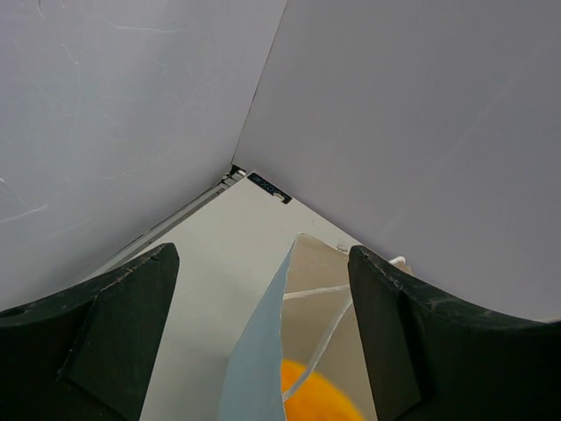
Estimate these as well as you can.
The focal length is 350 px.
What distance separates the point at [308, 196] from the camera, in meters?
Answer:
0.774
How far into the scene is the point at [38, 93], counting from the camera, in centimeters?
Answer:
29.5
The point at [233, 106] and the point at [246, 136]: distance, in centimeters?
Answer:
12.4
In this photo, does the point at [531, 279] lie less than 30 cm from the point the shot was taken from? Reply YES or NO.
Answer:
NO.
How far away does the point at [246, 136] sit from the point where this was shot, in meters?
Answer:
0.766
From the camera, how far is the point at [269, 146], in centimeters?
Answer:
75.4
